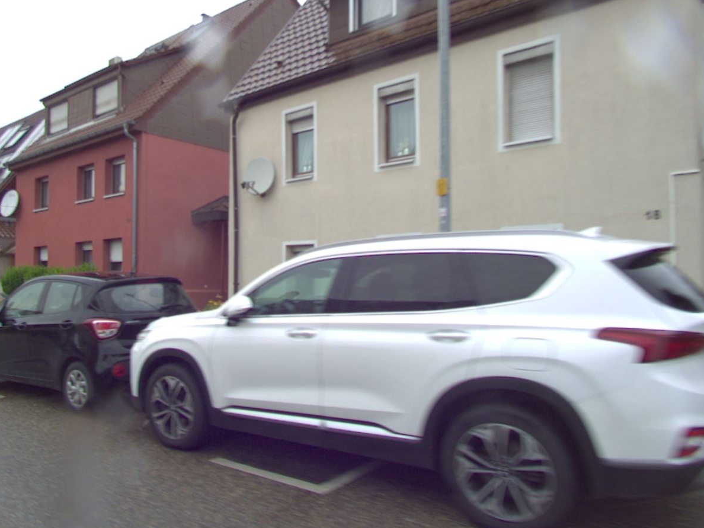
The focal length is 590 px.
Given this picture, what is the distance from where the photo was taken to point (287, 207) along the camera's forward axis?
12476 millimetres

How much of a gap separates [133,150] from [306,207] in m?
6.51

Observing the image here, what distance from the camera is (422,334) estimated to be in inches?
144

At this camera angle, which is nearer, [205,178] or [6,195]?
[205,178]

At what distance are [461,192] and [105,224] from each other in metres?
11.2

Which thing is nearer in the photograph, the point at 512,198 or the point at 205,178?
the point at 512,198

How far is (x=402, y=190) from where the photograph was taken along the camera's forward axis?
10.9 metres

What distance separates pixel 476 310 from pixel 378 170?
788cm

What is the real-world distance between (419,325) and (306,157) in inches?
378

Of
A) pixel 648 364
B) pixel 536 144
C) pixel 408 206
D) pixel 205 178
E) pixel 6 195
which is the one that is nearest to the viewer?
pixel 648 364

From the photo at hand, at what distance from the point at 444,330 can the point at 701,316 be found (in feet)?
4.06

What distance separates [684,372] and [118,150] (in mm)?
16207

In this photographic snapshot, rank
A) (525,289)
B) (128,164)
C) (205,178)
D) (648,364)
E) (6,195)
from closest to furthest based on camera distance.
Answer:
(648,364) → (525,289) → (128,164) → (205,178) → (6,195)

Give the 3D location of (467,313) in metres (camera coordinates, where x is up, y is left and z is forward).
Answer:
(-0.28, -0.66, 3.58)

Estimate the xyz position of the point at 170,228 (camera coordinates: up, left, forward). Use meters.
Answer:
(1.00, 5.23, 16.56)

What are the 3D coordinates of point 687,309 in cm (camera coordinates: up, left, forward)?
(-22, -165, 320)

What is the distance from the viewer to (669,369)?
306 centimetres

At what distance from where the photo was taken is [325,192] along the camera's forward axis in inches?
469

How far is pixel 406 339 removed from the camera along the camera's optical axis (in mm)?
3678

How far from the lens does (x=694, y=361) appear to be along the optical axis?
3119mm

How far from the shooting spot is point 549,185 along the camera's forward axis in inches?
371

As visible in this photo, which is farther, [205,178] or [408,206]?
[205,178]

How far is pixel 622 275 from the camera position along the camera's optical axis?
3.31 meters
